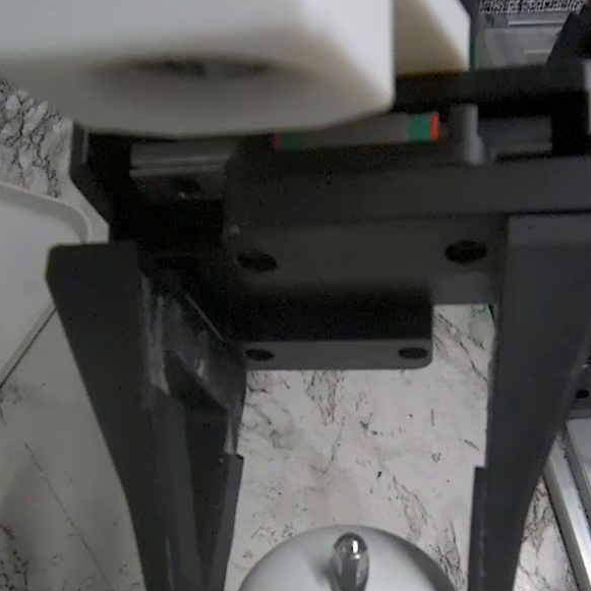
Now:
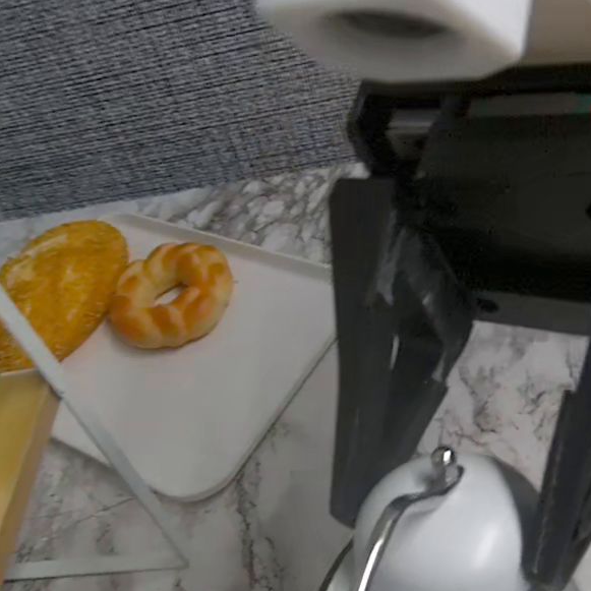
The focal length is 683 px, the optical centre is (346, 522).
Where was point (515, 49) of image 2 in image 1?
moved
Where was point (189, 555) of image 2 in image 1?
out of view
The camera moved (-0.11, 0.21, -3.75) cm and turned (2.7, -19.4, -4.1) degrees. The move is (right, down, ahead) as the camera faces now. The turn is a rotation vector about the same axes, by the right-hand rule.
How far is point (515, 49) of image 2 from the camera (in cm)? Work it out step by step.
Same point in image 1: it moved, so can't triangulate
Depth ≈ 10.0 cm
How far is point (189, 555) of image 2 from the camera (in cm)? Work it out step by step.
Same point in image 1: out of view, so can't triangulate
Depth ≈ 44.1 cm
